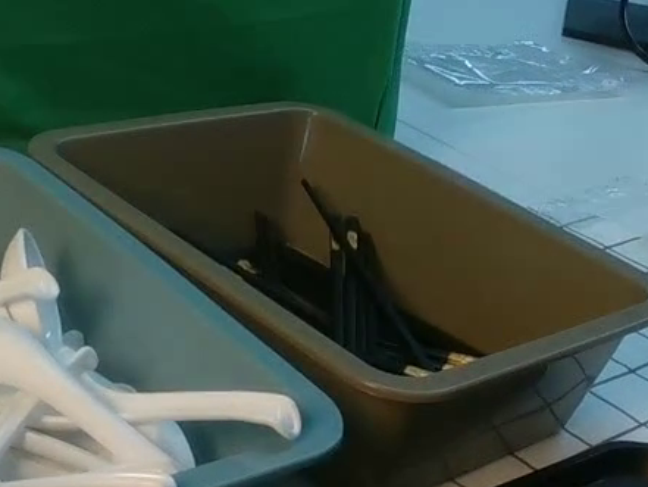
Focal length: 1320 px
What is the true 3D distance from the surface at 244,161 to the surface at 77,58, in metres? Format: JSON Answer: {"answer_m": 0.136}
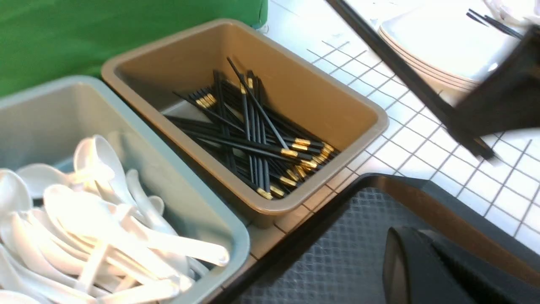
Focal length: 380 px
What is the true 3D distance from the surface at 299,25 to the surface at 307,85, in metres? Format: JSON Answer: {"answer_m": 0.291}
